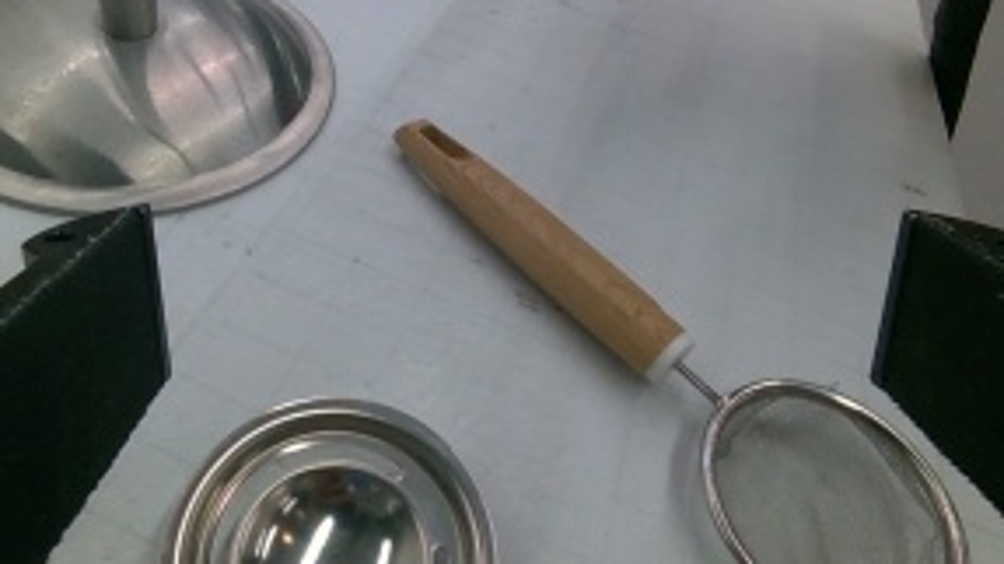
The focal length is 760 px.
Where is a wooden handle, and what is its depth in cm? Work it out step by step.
Position in the image: (543, 246)
Edges: (405, 126), (674, 361)
Size in the image = √((674 − 405)² + (361 − 126)²) = 357 px
True size ≈ 12.0 cm
Depth = focal length × true size ÷ size in the image = 760 × 12.0 ÷ 357 = 25.5 cm
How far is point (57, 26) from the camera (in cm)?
28.3
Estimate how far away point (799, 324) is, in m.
0.26
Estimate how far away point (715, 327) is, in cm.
25.2
